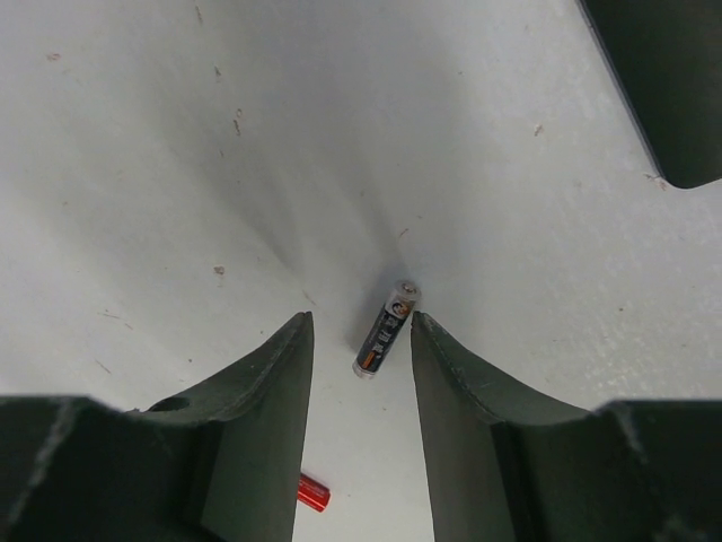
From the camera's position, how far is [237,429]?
0.063 metres

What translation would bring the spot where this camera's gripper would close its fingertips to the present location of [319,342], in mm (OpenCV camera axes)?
(-17, 10, 24)

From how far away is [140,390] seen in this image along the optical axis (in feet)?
0.731

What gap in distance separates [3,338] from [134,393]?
0.079 metres

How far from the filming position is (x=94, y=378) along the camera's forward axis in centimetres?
22.9

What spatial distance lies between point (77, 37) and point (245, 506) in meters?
0.147

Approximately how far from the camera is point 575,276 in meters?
0.132

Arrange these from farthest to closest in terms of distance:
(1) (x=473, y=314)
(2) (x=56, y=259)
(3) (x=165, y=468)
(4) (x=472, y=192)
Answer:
(2) (x=56, y=259) → (1) (x=473, y=314) → (4) (x=472, y=192) → (3) (x=165, y=468)

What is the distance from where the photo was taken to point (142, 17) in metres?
0.128

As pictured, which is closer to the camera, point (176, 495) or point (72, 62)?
point (176, 495)

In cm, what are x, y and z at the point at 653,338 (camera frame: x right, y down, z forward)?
(8.9, 2.0, 13.5)

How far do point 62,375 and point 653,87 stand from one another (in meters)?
0.284

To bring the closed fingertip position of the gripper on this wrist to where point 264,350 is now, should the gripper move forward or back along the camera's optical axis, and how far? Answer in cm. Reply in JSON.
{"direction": "back", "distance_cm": 4.2}

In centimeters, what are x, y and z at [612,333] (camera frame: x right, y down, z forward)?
(7.7, 1.9, 13.8)

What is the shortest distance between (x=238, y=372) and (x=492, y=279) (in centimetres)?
8.3

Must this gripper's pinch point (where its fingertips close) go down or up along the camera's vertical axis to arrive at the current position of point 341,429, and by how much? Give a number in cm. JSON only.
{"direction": "down", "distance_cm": 5.3}

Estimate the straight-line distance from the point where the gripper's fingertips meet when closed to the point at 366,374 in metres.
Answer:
0.030

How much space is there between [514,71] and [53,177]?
0.168 meters

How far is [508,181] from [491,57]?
0.107 ft

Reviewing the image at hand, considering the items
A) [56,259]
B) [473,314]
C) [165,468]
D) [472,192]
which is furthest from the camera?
[56,259]

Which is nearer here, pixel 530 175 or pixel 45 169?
pixel 530 175

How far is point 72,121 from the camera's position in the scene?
0.152 m

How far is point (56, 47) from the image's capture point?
0.140 m

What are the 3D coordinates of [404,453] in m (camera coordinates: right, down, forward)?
(0.017, 0.079, 0.193)

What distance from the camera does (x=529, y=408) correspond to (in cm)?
7.2

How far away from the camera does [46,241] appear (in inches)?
7.35

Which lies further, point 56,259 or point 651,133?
point 56,259
